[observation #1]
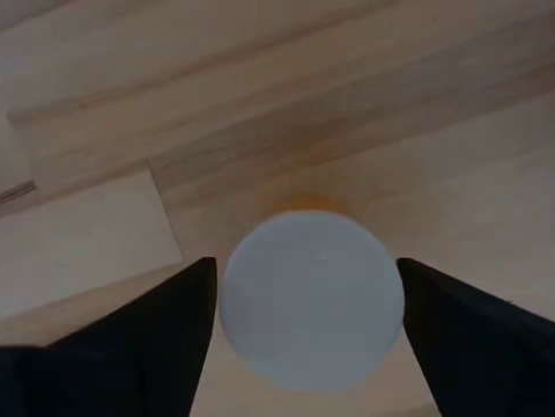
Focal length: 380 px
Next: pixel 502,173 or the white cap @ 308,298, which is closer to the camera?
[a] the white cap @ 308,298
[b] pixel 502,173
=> [a]
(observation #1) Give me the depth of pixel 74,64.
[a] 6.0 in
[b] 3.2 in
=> [a]
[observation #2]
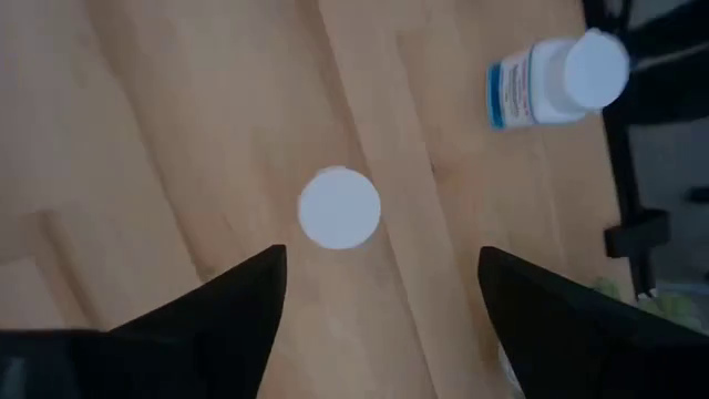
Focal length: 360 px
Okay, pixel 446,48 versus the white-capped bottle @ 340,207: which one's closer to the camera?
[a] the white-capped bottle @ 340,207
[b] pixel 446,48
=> [a]
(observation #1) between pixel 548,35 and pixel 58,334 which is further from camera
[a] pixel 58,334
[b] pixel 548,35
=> [a]
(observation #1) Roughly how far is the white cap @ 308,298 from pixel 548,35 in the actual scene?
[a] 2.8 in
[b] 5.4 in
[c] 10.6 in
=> [b]
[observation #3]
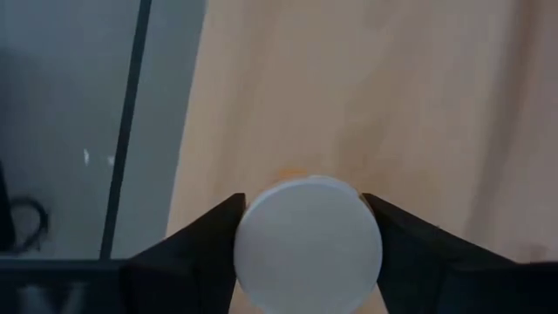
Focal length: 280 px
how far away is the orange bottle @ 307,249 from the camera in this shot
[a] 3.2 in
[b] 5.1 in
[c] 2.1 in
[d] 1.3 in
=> [a]
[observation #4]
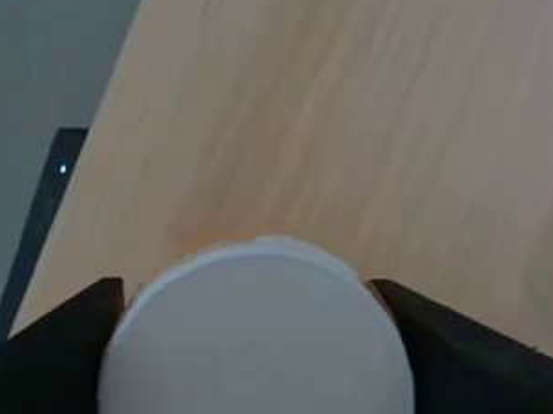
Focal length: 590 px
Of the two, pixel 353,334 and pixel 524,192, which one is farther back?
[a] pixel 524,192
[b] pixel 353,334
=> [a]
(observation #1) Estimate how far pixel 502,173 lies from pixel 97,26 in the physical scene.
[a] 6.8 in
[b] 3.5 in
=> [a]
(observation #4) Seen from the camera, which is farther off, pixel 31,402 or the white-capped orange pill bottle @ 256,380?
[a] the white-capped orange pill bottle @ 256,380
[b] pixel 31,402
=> [a]
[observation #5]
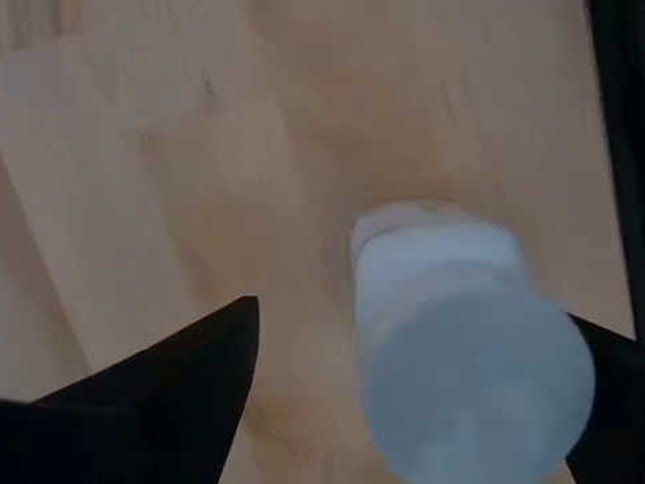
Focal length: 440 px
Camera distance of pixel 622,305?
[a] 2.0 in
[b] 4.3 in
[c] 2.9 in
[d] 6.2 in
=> [d]
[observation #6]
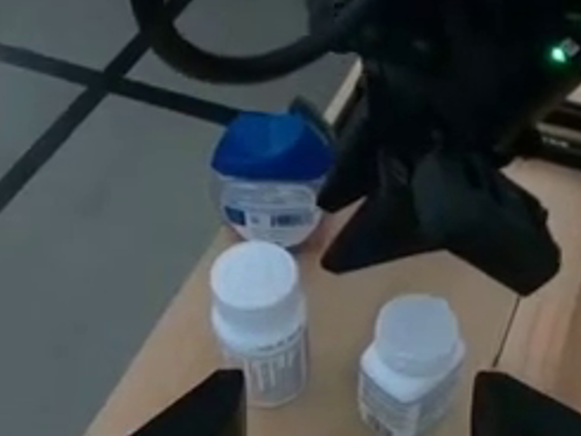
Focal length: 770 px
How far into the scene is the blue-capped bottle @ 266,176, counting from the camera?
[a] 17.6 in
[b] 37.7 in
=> [a]
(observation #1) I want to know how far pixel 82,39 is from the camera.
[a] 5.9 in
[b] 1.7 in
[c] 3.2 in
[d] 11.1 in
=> [a]
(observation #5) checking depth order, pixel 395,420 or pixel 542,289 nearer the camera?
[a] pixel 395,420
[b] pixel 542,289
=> [a]
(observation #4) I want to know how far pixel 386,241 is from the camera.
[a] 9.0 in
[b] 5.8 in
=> [b]
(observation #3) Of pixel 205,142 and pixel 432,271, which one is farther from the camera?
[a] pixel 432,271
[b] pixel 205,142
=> [b]
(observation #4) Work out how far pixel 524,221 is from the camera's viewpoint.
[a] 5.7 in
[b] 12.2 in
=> [a]
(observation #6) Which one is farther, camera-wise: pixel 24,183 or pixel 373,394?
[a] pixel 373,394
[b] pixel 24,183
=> [b]
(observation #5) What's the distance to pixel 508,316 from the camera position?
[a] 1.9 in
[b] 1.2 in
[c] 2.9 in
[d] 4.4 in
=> [c]
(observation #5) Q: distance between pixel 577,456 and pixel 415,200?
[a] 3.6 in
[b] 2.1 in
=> [a]
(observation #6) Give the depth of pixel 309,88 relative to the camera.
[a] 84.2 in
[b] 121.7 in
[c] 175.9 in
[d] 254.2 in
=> [a]
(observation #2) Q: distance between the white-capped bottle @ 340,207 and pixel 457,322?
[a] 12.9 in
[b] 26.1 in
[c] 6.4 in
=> [c]
